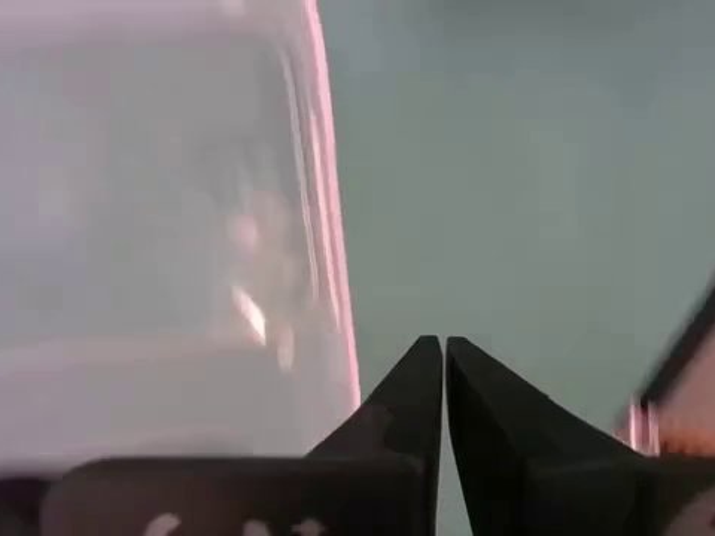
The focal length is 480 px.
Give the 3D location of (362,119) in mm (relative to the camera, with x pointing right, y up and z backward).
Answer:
(2, 55, -180)

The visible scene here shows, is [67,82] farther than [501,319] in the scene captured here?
No

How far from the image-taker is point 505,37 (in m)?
0.173

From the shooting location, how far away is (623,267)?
21.2cm

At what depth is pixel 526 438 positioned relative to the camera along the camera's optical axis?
0.060 m

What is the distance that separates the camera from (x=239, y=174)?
18.3 centimetres

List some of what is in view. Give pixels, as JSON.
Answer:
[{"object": "clear basket", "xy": [115, 224]}]

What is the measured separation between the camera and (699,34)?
0.177 metres

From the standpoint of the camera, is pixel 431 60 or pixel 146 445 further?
pixel 146 445

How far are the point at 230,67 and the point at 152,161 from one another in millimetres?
43

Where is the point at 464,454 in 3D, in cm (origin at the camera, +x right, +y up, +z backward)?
(1.9, -3.4, -8.6)

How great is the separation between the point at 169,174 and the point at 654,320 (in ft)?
0.746

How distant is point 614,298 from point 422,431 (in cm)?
19.2

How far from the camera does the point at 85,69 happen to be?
16.7 centimetres

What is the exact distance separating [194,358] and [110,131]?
93 millimetres

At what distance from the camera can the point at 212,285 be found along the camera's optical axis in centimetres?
19.8

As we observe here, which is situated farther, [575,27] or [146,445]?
[146,445]

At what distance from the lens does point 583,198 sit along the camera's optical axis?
0.651ft
